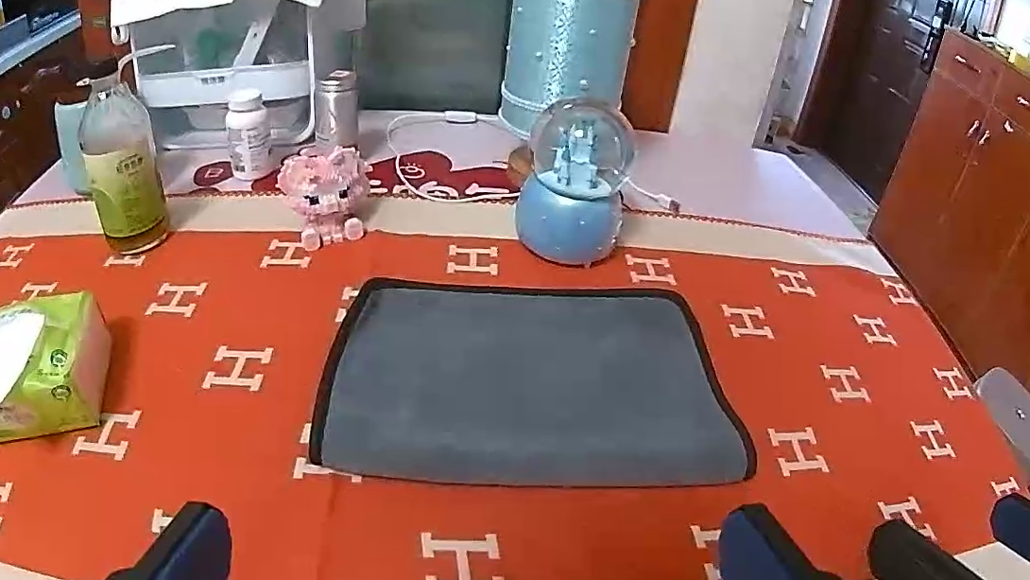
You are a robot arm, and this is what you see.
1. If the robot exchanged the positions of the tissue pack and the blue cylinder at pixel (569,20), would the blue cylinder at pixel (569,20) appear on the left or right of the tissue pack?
left
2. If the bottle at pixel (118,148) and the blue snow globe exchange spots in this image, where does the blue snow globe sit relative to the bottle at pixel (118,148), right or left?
left
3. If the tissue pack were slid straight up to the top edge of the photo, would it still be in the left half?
yes
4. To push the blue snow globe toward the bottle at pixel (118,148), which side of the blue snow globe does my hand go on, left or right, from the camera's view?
right
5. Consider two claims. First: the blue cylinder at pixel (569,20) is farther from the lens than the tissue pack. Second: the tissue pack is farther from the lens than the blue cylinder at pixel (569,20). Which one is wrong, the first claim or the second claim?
the second claim
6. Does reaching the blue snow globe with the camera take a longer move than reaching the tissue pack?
yes
